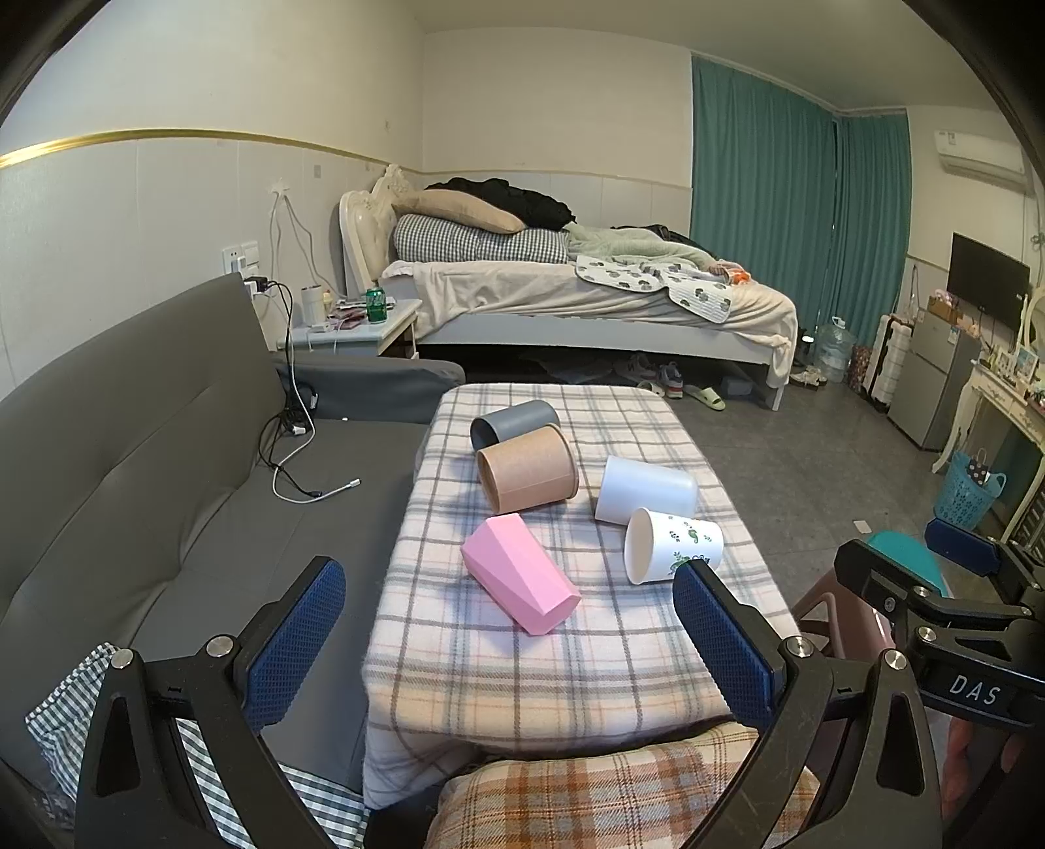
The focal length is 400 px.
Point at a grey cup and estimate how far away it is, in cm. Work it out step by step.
Pixel: (509, 422)
Opposite edges: (471, 435), (554, 410)
Apparent size = √((554 - 471)² + (435 - 410)²) = 87 px
Physical size ≈ 11.3 cm
Depth = focal length × physical size / apparent size = 400 × 11.3 / 87 = 52.0 cm
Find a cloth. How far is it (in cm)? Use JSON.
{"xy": [539, 210], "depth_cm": 171.4}
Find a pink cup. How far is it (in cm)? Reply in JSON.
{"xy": [502, 552], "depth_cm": 32.1}
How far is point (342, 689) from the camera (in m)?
0.443
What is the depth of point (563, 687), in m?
0.272
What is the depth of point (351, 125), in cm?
134.9
